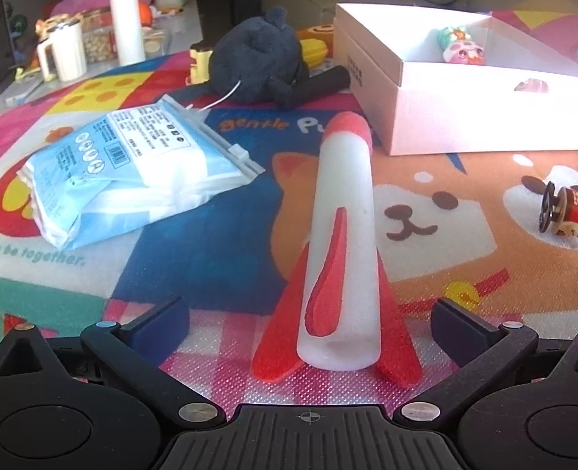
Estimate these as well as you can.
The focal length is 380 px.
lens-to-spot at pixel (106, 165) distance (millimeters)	172
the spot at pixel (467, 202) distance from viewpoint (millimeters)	211
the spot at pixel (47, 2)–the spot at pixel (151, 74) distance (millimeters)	3914
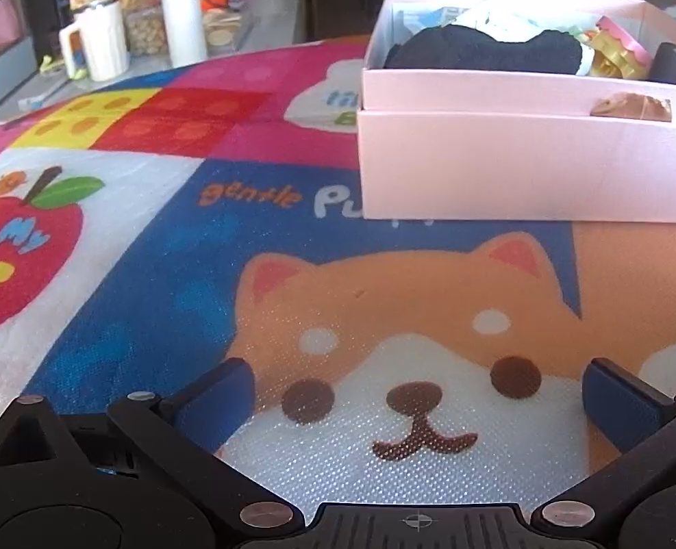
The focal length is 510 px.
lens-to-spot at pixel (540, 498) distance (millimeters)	123
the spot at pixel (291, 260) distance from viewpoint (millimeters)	209
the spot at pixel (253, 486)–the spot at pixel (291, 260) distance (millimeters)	142
